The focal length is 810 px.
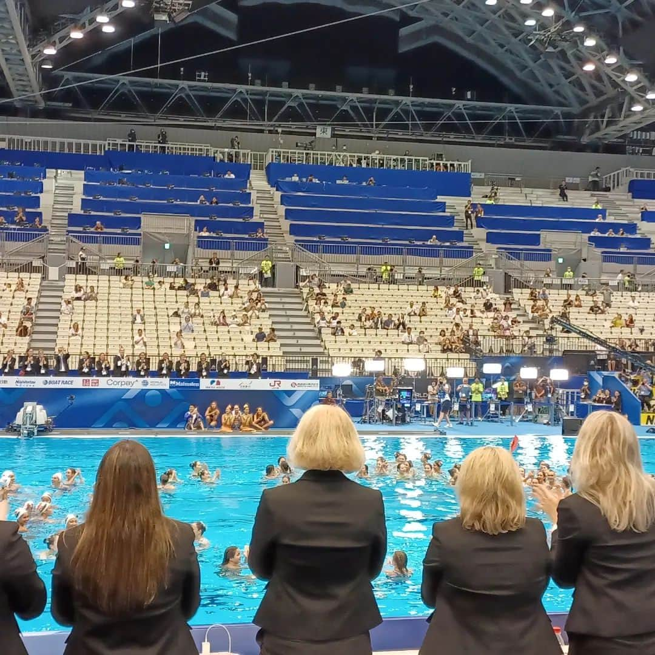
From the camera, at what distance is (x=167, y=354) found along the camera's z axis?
22.6 meters

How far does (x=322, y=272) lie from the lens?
32.0 metres

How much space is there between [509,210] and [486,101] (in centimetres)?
804

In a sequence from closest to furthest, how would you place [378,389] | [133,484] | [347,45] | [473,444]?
[133,484], [473,444], [378,389], [347,45]

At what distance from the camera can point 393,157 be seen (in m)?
42.1

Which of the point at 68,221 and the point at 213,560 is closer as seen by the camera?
the point at 213,560

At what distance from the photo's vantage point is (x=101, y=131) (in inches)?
1586

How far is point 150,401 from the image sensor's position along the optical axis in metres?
21.6

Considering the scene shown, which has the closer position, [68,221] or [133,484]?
[133,484]

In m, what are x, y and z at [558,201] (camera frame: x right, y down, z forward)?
(11.93, -6.49, 41.59)

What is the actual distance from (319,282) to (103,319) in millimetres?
8424

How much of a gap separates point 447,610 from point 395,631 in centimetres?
184

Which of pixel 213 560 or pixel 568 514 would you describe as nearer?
pixel 568 514

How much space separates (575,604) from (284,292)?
1055 inches

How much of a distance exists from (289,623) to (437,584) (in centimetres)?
62

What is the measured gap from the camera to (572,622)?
337cm

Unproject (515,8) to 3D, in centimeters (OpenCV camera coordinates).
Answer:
(842, -1425, 3609)

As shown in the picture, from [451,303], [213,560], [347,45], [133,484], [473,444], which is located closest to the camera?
[133,484]

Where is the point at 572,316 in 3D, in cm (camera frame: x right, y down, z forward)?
(896, -39, 2955)

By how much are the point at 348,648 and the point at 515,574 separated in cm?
75

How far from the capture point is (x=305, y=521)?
323cm

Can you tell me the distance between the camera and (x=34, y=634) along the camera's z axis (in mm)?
4590

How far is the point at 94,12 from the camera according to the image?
31703mm
